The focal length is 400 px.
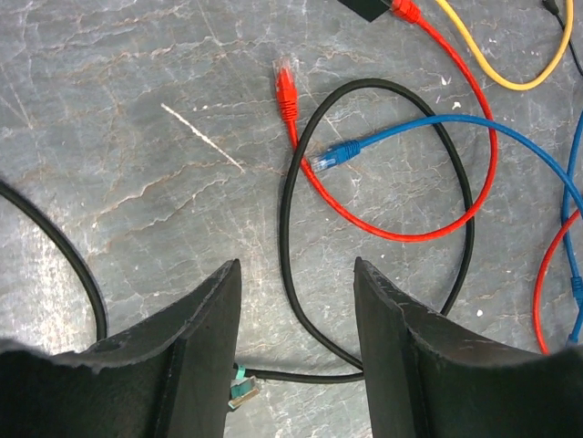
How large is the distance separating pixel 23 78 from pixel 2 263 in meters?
0.106

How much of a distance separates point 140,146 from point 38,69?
6.8cm

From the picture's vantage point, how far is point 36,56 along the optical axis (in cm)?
23.0

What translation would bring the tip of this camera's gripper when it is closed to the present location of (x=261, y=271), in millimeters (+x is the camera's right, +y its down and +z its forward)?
(-24, 20, 144)

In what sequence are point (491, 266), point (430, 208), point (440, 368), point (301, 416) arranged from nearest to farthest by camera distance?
point (440, 368) < point (301, 416) < point (430, 208) < point (491, 266)

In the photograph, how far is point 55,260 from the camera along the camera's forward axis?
0.241 m

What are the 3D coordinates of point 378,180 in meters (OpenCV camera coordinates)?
(0.073, -0.032, 0.328)

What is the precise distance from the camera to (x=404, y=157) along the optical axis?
0.337 m

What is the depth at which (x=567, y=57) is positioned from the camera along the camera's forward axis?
1.355 ft

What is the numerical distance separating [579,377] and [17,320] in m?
0.279

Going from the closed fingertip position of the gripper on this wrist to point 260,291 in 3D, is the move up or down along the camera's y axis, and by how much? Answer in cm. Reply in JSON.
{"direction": "down", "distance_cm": 3.5}

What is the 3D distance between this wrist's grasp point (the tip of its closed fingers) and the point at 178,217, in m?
0.143

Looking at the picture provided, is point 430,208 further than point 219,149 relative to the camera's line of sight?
Yes

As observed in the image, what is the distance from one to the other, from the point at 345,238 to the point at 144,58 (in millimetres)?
192

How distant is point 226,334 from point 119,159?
0.178 m

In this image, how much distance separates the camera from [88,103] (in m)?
0.242

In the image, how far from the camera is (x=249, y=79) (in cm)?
27.9

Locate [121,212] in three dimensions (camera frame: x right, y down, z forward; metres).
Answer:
(-0.108, -0.004, 0.253)

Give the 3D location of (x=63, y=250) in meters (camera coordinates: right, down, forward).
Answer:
(-0.136, 0.019, 0.238)

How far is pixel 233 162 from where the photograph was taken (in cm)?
27.9

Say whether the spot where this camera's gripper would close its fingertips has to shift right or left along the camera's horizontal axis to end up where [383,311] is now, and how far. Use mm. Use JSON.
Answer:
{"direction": "right", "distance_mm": 20}

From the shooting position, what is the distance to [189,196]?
0.269 m

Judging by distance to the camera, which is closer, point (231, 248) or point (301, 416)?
point (231, 248)

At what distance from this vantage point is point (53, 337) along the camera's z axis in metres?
0.243

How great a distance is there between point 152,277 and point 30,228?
0.248ft

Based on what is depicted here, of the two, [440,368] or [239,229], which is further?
[239,229]

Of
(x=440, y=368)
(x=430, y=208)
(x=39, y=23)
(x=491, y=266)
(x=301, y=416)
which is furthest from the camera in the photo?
(x=491, y=266)
